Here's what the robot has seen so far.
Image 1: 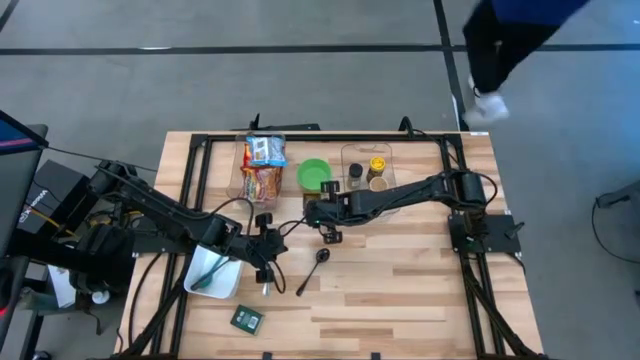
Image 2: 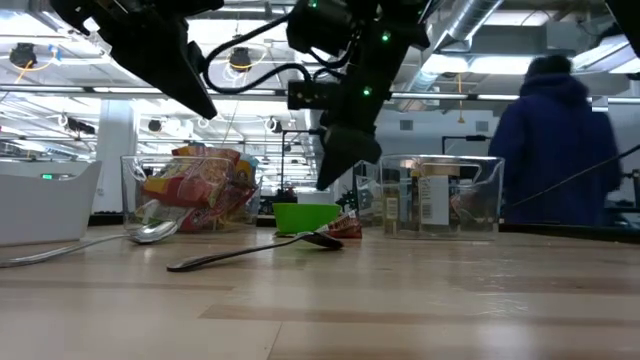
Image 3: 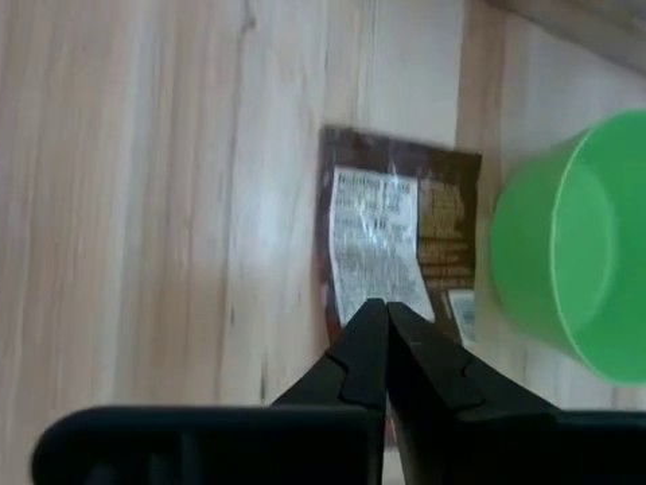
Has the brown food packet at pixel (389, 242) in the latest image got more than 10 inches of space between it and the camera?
no
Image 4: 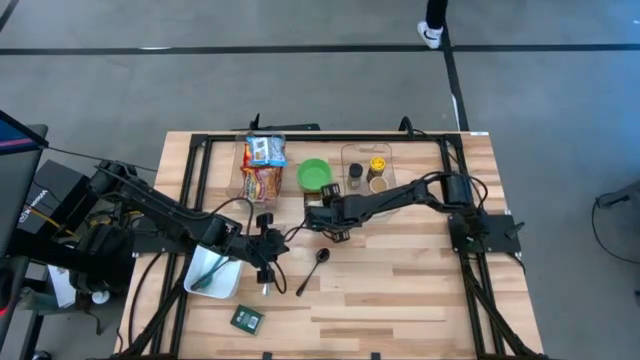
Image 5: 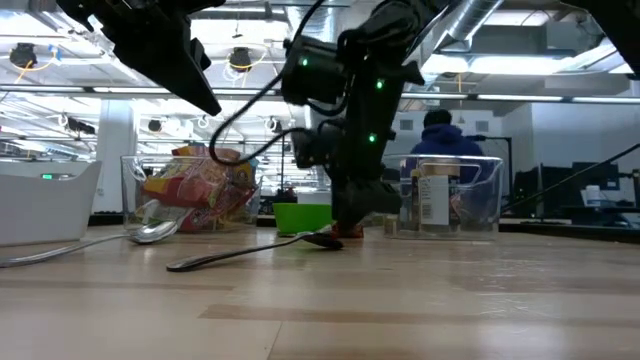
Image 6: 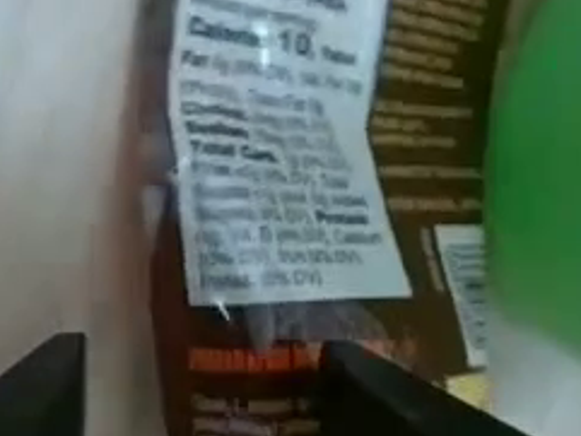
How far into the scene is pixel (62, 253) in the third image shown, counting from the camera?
I'd say 5 inches.
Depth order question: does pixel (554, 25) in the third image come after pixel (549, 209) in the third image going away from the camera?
yes
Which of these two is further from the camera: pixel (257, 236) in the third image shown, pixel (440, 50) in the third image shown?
I think pixel (440, 50) in the third image shown.
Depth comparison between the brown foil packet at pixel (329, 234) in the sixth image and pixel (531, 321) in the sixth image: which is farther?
It's pixel (531, 321) in the sixth image.
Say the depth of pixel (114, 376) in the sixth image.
5 inches from the camera.
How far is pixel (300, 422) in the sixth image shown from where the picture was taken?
I'd estimate 4 inches.
